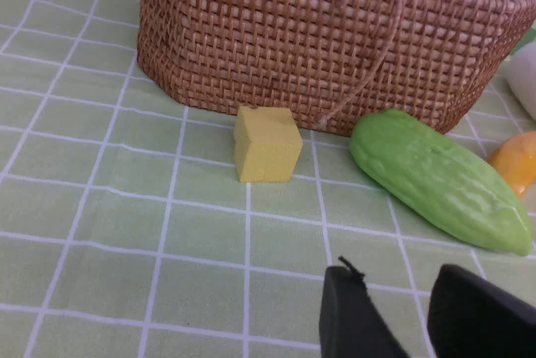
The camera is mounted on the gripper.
Ignore everything else; how wide is the yellow block at <268, 148> (cm)?

I'd put it at 4.4 cm.

